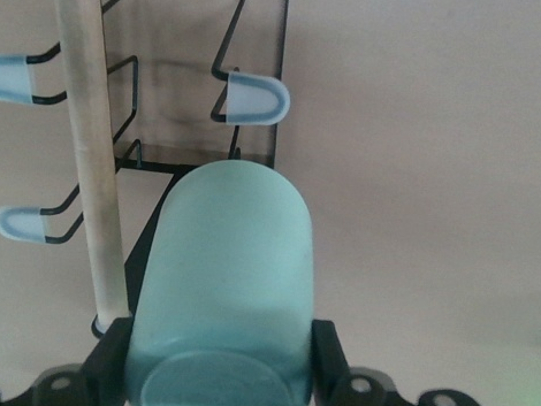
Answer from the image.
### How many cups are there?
one cup

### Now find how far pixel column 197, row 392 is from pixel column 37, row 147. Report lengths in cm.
29.6 centimeters.

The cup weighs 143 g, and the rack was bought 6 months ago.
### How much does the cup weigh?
The cup weighs 143 g.

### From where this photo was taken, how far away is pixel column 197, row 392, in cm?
12.7 centimeters.

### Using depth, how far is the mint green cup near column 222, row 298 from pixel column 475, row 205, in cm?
28.8 centimeters.

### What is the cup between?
the black gripper fingers

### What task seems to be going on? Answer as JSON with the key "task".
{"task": "moving a cup at a rack"}

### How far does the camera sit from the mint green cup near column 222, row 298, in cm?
13.0 centimeters.

